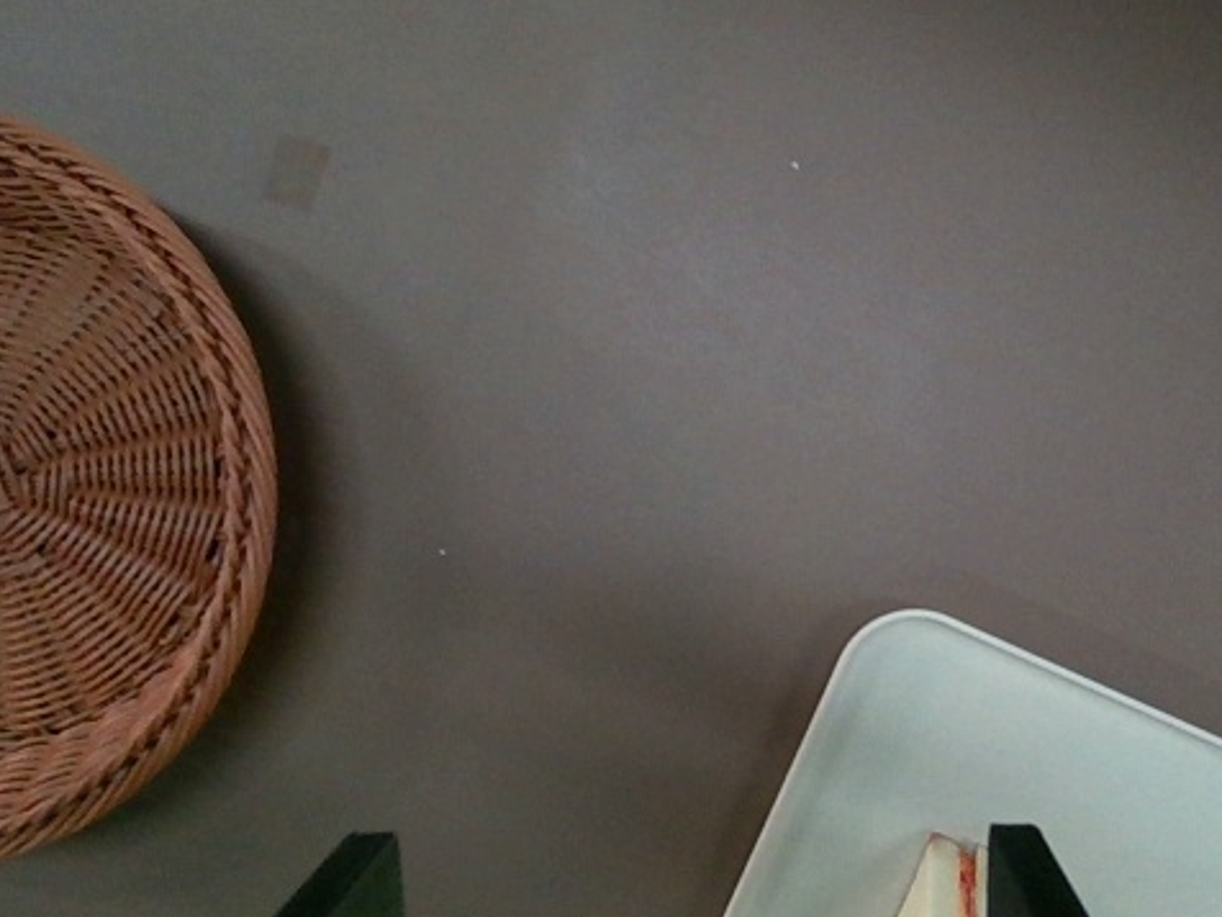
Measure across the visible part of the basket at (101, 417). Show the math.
Real size ≈ 24.2 cm
Edges: (105, 170), (105, 812)
Size in pixels = 812 - 170 = 642 px
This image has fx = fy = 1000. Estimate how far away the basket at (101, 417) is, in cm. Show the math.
Depth = focal length · real size / size in pixels = 1000 · 24.2 / 642 = 37.7 cm
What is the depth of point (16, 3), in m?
0.432
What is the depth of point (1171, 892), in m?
0.417
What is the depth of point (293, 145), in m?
0.429
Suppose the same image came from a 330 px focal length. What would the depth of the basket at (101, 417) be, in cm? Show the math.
Depth = focal length · real size / size in pixels = 330 · 24.2 / 642 = 12.4 cm
